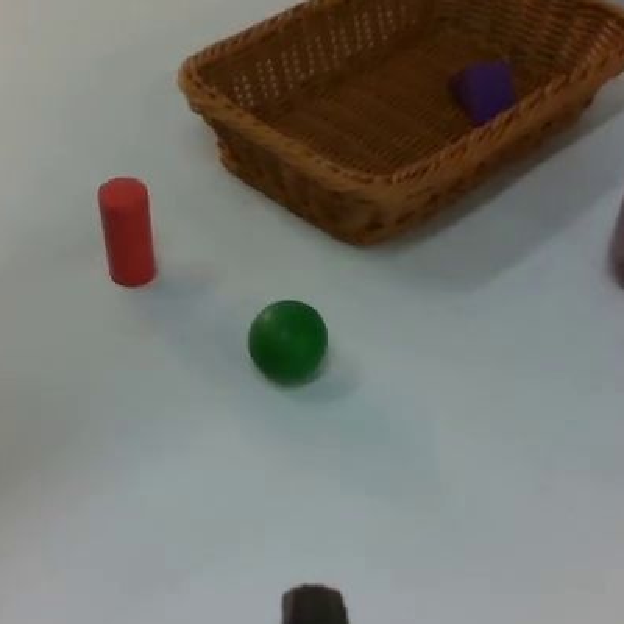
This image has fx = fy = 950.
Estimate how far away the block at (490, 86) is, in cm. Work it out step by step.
Real size: about 4.0 cm
Edge pixels: (462, 105), (511, 73)
Size in the image = sqrt((511 - 462)^2 + (105 - 73)^2) = 59 px
Depth = focal length * real size / size in the image = 950 * 4.0 / 59 = 64.4 cm
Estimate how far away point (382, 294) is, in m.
0.57
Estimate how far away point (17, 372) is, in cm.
53.4
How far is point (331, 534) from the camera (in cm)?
46.2
